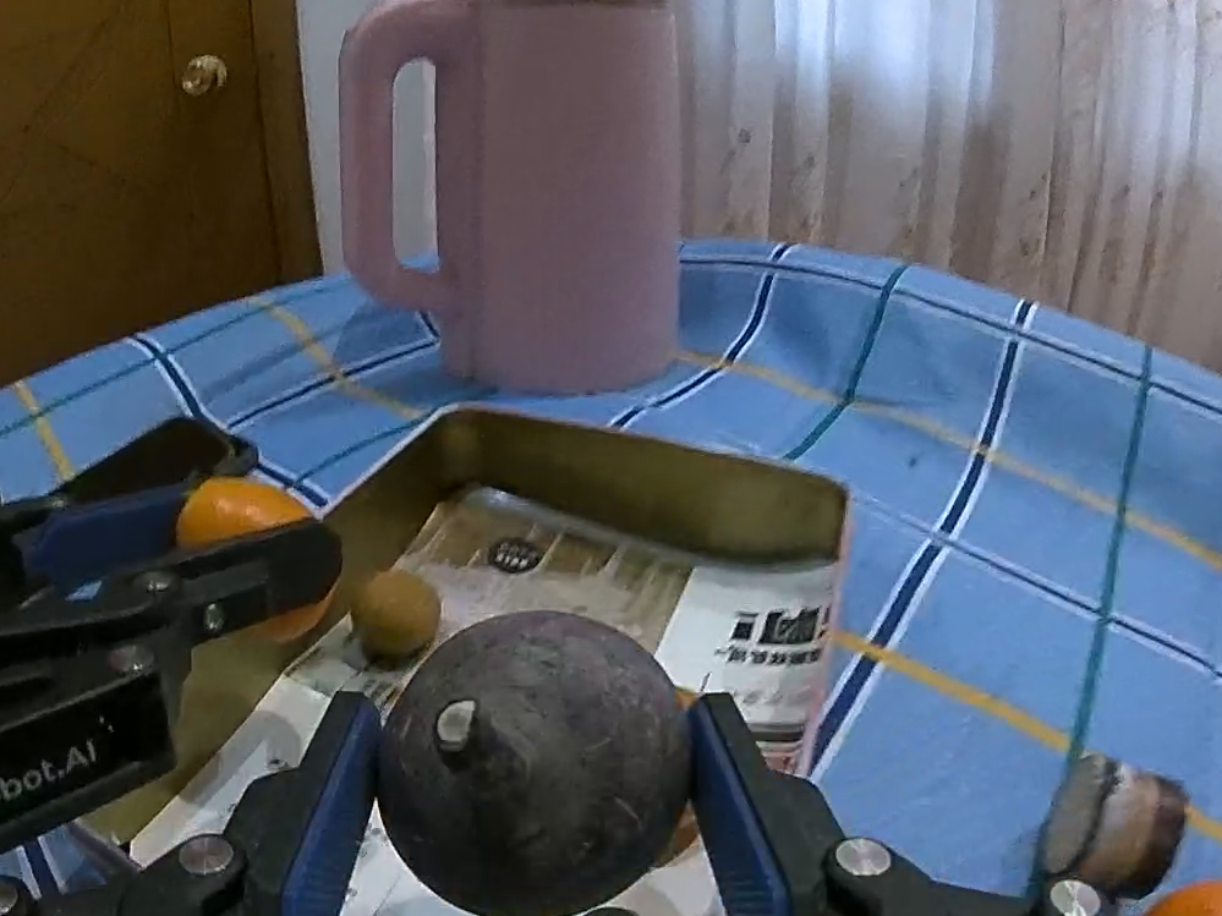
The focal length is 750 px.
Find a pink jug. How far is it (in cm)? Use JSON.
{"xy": [555, 283], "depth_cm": 36.0}
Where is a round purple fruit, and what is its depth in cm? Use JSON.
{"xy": [535, 752], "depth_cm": 9.4}
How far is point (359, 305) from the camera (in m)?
0.437
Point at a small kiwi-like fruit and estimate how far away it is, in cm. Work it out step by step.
Position in the image: (393, 614)
Opposite edges: (354, 631), (438, 598)
Size in pixels = √((438 - 354)² + (631 - 598)²) = 90 px
Actual size ≈ 2.8 cm
Distance = focal length × actual size / size in pixels = 750 × 2.8 / 90 = 23.3 cm
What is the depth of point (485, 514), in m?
0.286
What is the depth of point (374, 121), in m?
0.305
